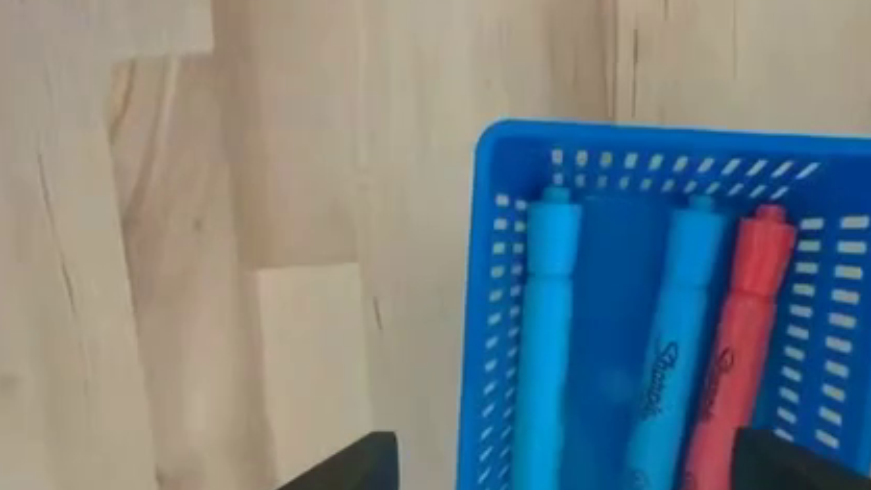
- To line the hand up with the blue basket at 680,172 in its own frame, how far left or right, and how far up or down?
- Move the gripper 4.2 cm to the right and 3.3 cm up.
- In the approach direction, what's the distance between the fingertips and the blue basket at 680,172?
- Roughly 10.9 cm.
